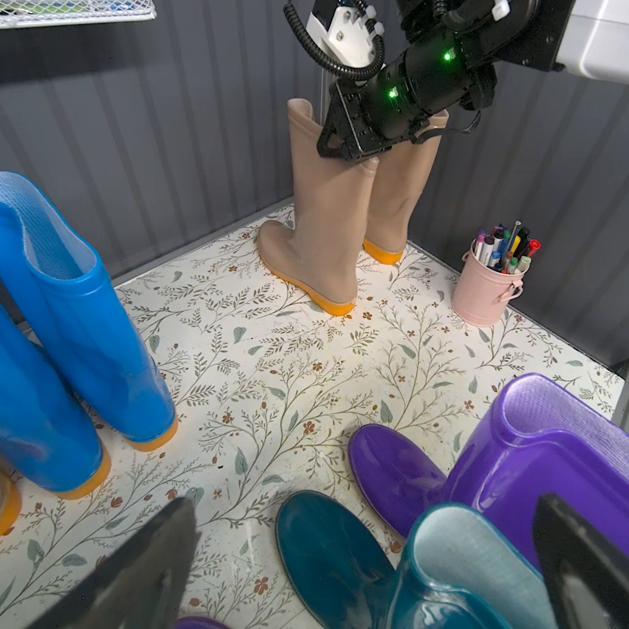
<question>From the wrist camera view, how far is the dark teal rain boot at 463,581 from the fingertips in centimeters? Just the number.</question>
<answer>9.0</answer>
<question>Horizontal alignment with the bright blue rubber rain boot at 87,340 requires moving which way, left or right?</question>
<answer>left</answer>
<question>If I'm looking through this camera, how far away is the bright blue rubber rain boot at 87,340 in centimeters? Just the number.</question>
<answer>28.1</answer>
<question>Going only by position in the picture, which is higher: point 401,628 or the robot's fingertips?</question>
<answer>the robot's fingertips</answer>
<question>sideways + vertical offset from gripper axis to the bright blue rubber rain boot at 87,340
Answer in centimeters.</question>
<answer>21.6 to the left, then 5.9 down</answer>
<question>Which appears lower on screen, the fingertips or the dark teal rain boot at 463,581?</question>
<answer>the dark teal rain boot at 463,581</answer>
